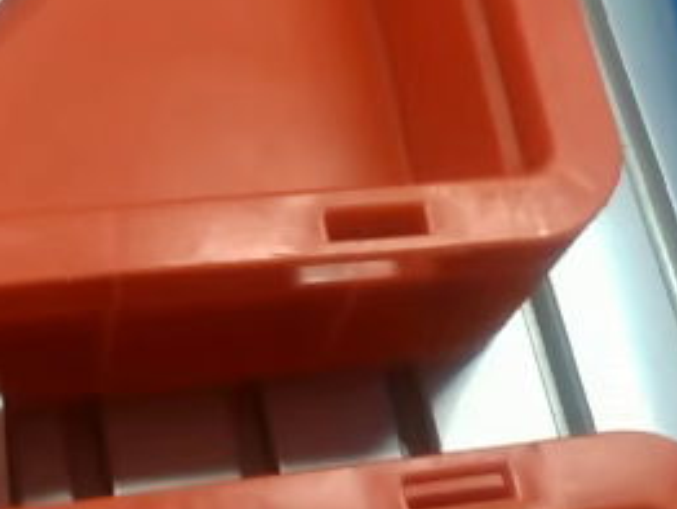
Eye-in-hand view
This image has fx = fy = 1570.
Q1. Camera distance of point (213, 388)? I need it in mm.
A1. 382 millimetres

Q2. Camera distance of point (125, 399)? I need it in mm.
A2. 375 millimetres

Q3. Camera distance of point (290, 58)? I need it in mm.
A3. 422 millimetres

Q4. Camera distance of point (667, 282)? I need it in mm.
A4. 421 millimetres

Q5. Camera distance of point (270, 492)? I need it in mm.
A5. 293 millimetres

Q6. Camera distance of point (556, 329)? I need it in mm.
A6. 409 millimetres

